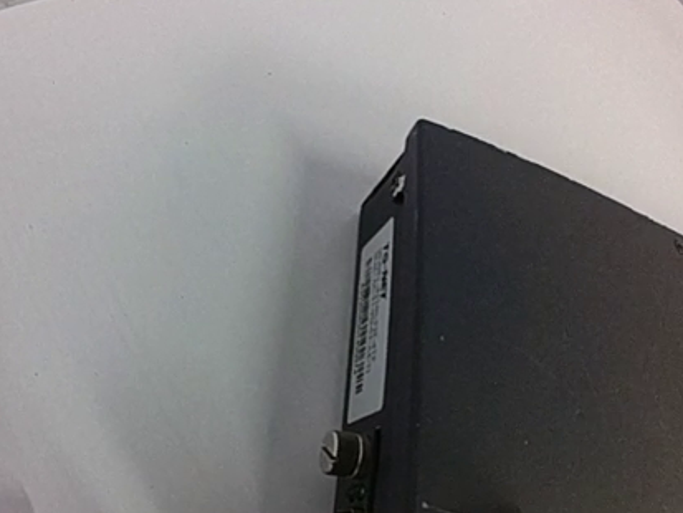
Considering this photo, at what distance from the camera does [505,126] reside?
227 millimetres

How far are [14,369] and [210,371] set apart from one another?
49mm

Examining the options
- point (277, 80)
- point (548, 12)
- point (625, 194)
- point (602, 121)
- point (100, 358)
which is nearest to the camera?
point (100, 358)

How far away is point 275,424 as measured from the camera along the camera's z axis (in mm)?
137

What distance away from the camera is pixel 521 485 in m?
0.104

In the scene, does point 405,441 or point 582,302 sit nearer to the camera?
point 405,441

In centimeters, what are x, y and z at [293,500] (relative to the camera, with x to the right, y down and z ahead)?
(-1.1, 6.0, 13.0)

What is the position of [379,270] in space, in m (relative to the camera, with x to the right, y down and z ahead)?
(0.010, 0.004, 0.144)

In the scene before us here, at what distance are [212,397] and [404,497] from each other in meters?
0.058

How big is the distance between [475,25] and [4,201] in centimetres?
22.2

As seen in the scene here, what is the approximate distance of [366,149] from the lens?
19.0 cm

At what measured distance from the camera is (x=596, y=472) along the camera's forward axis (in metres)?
0.112

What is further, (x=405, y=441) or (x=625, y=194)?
(x=625, y=194)

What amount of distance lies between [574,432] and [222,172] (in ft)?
0.390

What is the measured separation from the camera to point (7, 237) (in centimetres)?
13.1

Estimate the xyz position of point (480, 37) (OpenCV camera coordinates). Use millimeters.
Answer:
(67, -105, 254)

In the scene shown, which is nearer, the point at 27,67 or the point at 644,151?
the point at 27,67

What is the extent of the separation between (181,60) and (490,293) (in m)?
0.128

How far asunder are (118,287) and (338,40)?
0.433 feet

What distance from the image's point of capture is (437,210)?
0.417 feet

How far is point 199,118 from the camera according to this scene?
0.171 metres

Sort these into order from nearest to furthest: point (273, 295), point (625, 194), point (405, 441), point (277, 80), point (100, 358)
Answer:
1. point (405, 441)
2. point (100, 358)
3. point (273, 295)
4. point (277, 80)
5. point (625, 194)

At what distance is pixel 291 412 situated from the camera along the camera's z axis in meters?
0.140
